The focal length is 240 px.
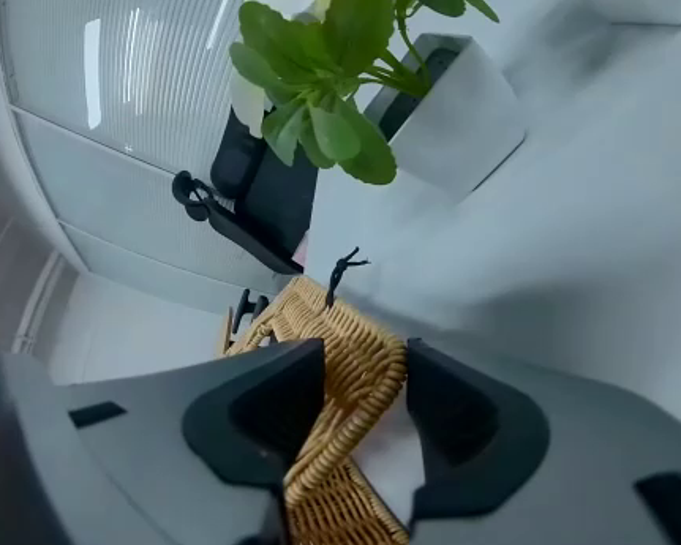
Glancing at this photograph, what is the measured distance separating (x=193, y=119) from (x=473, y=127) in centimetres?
100.0

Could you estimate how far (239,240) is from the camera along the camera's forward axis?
1.02 m

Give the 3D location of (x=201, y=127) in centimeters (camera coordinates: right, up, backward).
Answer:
(-54.4, 52.3, -73.5)

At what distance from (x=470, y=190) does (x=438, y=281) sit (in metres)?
0.06

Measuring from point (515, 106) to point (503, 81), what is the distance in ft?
0.06

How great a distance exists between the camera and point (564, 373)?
0.229ft

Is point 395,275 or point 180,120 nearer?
point 395,275

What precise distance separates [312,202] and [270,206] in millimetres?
185

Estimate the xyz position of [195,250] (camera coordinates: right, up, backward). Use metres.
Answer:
(-1.011, 0.122, -1.543)

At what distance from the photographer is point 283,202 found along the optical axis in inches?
31.84

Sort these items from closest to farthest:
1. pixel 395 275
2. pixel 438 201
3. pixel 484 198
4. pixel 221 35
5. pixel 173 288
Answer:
pixel 484 198 < pixel 438 201 < pixel 395 275 < pixel 221 35 < pixel 173 288

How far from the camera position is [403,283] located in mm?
169

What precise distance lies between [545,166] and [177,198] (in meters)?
1.01

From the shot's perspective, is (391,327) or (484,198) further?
(391,327)

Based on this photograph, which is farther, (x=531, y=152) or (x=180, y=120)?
(x=180, y=120)

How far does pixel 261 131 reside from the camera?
8.6 cm

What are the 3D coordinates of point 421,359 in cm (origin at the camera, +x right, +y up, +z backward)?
(3.1, -3.5, -9.0)

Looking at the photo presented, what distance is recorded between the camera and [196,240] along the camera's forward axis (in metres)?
1.44

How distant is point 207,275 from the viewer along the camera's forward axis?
1.88 metres

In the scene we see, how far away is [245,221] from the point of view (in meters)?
0.82

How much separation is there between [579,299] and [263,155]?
87.5 cm

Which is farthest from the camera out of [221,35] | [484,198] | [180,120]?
[180,120]

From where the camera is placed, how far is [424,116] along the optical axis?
0.264 feet
